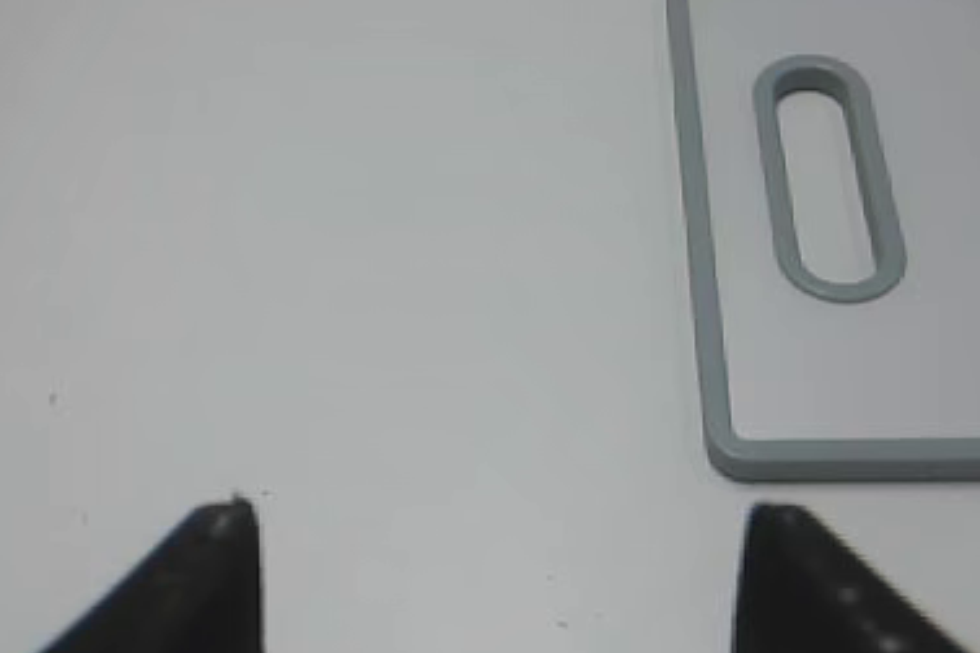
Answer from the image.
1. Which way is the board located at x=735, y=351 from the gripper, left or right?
Right.
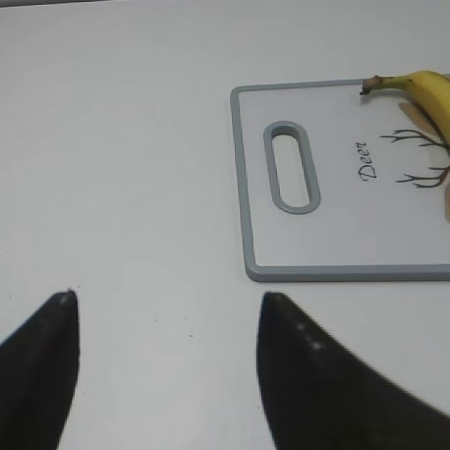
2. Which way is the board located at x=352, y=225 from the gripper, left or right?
Right.
